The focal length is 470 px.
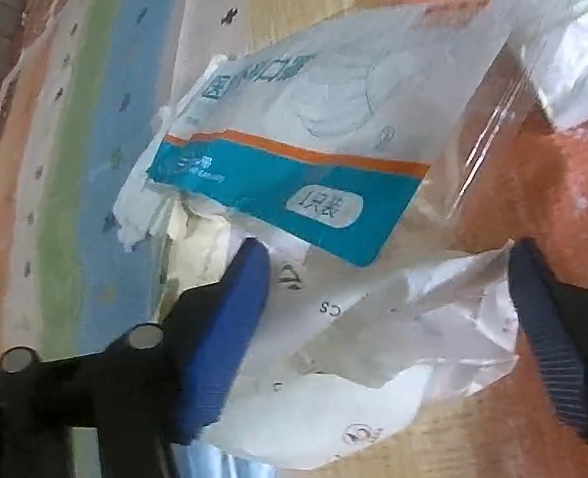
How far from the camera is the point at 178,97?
0.331 m

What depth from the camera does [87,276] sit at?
14.37 inches

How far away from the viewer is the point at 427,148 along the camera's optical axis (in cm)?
10.3

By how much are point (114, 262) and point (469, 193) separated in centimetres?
26.6

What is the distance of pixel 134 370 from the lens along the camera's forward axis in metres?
0.077

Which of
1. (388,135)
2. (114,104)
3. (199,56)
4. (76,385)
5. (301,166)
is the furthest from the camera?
(114,104)

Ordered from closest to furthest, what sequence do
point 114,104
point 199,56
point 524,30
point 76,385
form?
point 76,385, point 524,30, point 199,56, point 114,104

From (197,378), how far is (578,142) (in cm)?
15.5

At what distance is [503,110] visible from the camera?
174 millimetres

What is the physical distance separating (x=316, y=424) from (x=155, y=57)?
1.117 ft

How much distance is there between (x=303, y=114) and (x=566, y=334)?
0.102 meters

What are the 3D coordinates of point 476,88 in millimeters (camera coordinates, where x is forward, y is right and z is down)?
(104, 44, -36)

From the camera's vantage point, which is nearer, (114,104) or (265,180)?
(265,180)

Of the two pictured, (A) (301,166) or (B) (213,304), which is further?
(A) (301,166)

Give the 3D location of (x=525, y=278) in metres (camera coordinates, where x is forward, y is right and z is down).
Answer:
(0.099, 0.052, 0.011)

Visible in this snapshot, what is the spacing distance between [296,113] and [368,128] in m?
0.034

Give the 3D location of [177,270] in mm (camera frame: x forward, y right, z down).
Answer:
(182, -46, 14)

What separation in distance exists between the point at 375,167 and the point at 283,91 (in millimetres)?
61

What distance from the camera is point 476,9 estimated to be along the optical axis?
12.2 centimetres

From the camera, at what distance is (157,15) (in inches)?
16.18

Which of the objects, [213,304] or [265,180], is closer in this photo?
[213,304]

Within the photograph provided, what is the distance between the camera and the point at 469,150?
18.1cm

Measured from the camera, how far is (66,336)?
0.372 m
